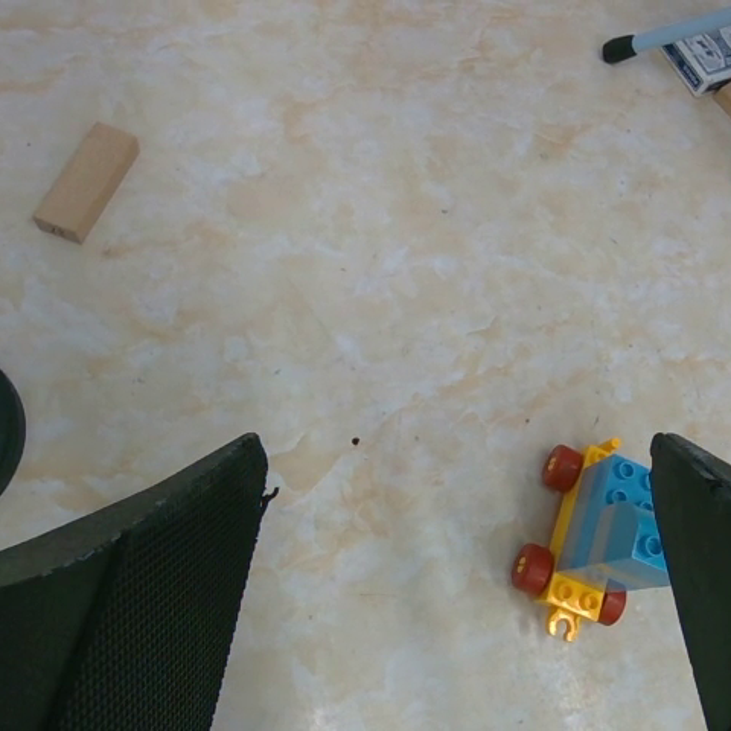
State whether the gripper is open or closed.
Open
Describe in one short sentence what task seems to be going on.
The gripper seems to be reaching for the toy vehicle on the table.
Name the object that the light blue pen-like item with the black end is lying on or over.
A small patterned box
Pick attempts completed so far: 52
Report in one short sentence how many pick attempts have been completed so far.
52 pick attempts have been completed so far.
Robot, how far are your fingertips from the brick car near (596, 533)? No need to be exact. Reply in plain English.
That's about 21 centimeters.
